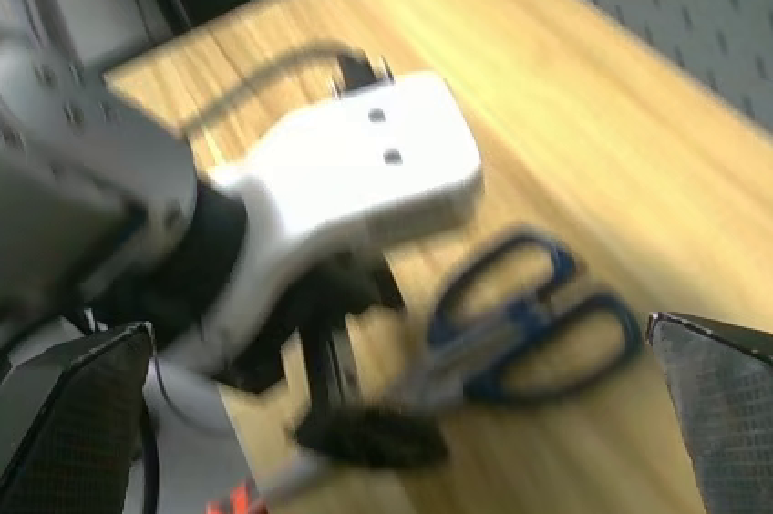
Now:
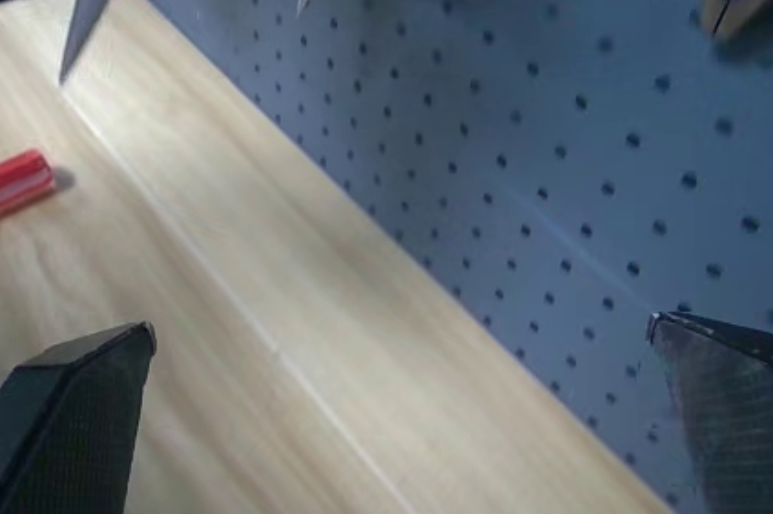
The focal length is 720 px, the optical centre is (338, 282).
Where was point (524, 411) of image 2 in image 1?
out of view
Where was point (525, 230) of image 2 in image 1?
out of view
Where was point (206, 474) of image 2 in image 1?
[637, 506]
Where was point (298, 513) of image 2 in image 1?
out of view
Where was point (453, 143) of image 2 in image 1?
out of view
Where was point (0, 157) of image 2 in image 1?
hidden
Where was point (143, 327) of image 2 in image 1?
on the gripper
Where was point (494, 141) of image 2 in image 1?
out of view
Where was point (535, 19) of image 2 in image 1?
out of view
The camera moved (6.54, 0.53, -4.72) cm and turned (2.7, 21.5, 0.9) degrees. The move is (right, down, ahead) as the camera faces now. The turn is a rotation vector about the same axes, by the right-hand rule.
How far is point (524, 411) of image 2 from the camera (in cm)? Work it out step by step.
Match in image 1: out of view, so can't triangulate
Depth ≈ 34.7 cm
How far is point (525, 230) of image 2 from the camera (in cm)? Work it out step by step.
Match in image 1: out of view, so can't triangulate
Depth ≈ 32.6 cm
